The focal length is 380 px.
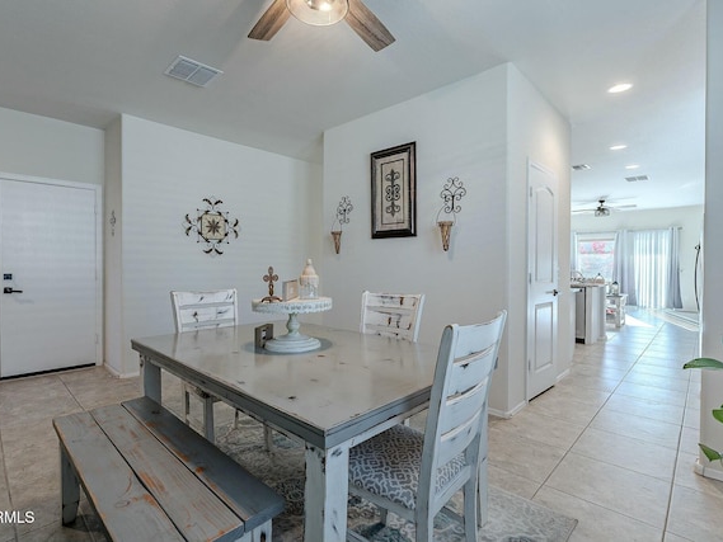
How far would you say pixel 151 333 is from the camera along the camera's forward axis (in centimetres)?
380

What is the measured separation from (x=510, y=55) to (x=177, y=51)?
90.0 inches

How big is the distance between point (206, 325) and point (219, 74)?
6.32 feet

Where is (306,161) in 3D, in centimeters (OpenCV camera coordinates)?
(-78, -154, 532)

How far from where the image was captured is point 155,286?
3815 millimetres

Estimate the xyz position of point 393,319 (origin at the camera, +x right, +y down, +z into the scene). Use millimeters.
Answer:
(182, 282, 2218)

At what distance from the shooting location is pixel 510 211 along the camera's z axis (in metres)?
2.78

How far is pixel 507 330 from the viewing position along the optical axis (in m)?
2.78

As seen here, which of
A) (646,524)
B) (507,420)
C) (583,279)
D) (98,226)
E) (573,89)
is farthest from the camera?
(583,279)

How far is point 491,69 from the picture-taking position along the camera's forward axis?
9.23ft

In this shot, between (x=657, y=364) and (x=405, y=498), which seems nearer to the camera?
(x=405, y=498)

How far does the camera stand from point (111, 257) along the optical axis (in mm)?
3841

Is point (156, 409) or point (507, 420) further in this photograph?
point (507, 420)

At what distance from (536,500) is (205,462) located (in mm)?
1514

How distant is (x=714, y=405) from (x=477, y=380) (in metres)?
1.65

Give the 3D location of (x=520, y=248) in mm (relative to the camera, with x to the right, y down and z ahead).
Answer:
(1198, -172, 2914)

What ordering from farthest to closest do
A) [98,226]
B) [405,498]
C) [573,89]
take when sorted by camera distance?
1. [98,226]
2. [573,89]
3. [405,498]

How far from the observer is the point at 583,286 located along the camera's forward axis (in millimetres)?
5517

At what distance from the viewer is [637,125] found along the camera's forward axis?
13.7ft

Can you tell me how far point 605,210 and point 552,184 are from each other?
6041 mm

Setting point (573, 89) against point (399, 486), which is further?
point (573, 89)

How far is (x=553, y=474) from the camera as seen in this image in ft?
6.66

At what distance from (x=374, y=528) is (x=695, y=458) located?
1.94m
